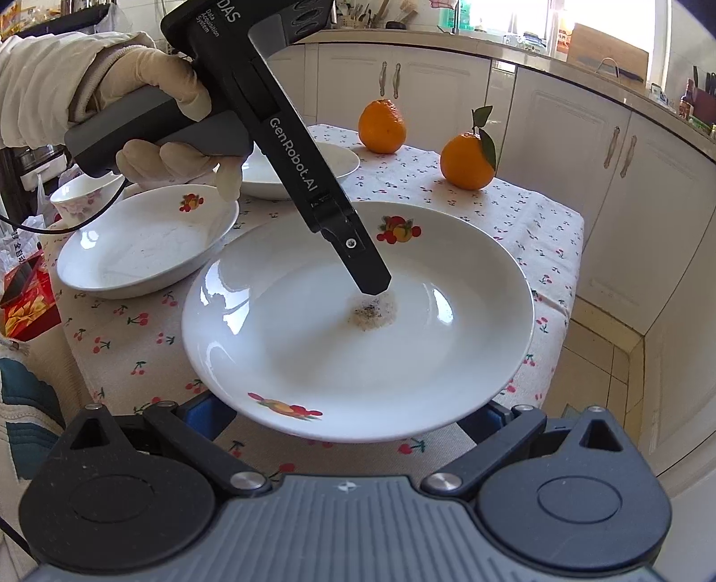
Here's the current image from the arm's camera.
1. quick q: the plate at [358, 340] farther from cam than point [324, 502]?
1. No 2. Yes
2.
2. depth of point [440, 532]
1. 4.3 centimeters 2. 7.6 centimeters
1.
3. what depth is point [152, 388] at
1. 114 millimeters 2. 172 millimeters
2.
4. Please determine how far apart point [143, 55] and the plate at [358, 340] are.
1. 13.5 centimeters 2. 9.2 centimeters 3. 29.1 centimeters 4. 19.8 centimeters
4.
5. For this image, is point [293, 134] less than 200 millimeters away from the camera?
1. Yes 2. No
1.
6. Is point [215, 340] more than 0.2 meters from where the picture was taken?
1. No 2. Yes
1.
